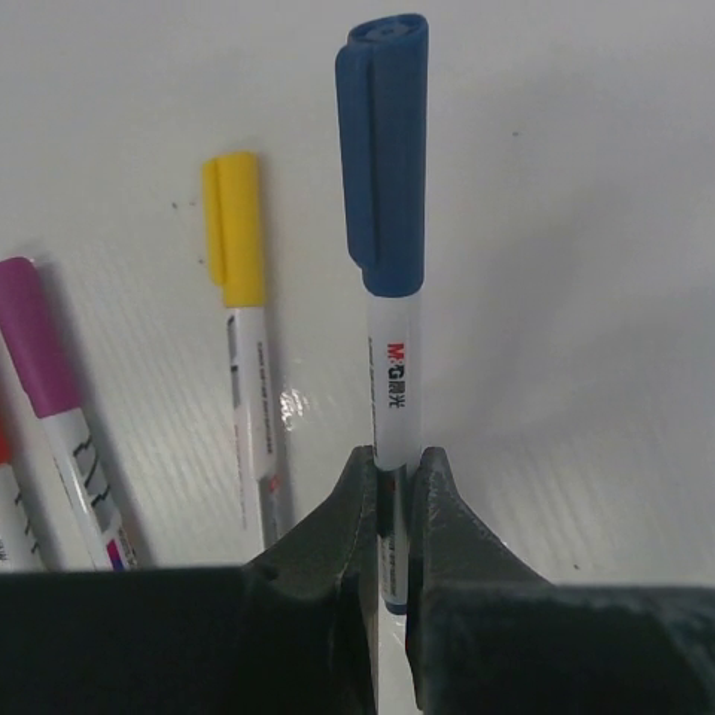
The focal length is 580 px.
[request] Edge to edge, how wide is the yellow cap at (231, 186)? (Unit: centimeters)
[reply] 1.4 centimeters.
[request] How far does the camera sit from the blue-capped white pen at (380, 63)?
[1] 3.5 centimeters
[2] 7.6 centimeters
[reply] 2
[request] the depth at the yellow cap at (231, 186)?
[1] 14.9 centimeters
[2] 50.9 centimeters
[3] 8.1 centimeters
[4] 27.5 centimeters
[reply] 1
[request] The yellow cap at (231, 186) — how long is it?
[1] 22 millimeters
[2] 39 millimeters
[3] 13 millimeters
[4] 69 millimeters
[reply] 2
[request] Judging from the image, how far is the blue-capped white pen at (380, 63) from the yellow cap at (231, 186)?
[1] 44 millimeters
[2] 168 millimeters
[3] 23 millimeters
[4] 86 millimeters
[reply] 4
